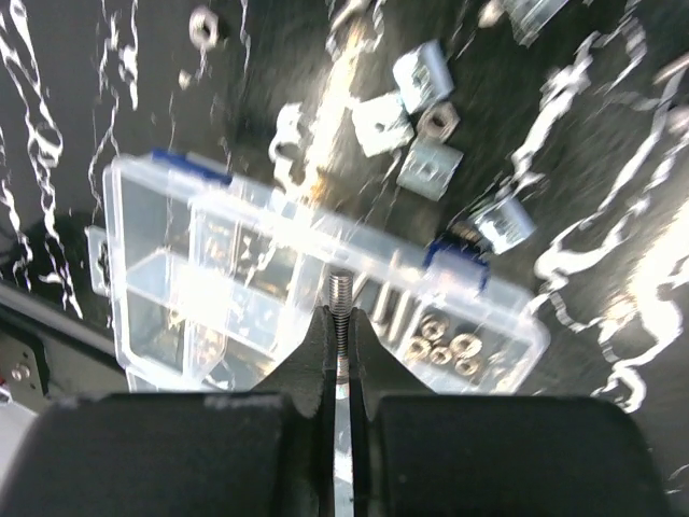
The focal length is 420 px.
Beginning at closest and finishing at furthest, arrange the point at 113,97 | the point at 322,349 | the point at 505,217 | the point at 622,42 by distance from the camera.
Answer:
the point at 322,349, the point at 622,42, the point at 505,217, the point at 113,97

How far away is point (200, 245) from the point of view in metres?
0.191

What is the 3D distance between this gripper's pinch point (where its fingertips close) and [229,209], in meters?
0.068

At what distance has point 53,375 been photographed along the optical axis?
0.366m

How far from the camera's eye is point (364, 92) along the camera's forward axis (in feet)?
0.563

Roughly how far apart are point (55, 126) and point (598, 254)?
0.936 ft

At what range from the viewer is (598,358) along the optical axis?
0.628 ft

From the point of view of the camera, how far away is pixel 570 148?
156mm

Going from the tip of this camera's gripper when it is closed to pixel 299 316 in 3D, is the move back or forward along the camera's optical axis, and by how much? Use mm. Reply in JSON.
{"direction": "forward", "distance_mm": 64}

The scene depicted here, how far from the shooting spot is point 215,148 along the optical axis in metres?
0.207

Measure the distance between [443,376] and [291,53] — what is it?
0.560 feet

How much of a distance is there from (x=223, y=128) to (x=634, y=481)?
205mm

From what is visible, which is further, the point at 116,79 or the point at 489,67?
the point at 116,79

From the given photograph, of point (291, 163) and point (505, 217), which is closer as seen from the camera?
point (505, 217)

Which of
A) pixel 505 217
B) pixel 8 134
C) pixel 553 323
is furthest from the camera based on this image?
pixel 8 134

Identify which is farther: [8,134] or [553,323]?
[8,134]

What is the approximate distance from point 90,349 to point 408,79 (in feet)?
1.035

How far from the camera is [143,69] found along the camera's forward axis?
0.658 ft

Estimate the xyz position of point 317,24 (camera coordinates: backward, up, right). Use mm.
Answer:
(-166, 94, -13)

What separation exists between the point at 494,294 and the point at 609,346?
6.4 centimetres

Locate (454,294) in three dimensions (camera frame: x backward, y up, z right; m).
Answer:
(-0.160, -0.012, 0.040)

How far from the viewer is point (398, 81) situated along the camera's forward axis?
163 millimetres

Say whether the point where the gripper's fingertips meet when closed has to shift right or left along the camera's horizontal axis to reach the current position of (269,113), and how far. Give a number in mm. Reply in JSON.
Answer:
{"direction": "left", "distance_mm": 34}

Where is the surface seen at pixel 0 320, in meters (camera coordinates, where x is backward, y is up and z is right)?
(-0.348, -0.048, -0.291)

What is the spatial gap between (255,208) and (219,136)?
0.174 ft

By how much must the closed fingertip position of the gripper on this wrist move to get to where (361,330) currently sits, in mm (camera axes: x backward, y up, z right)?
(30, 0, 5)

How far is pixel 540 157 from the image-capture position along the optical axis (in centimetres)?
16.1
